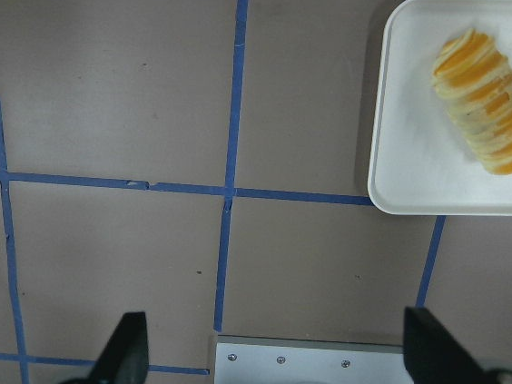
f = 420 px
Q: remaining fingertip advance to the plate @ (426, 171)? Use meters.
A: 0.295 meters
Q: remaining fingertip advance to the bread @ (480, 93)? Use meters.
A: 0.239 meters
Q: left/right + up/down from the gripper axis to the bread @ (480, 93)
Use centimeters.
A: right 20.6 centimeters, up 9.9 centimeters
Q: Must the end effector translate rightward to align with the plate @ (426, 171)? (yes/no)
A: yes
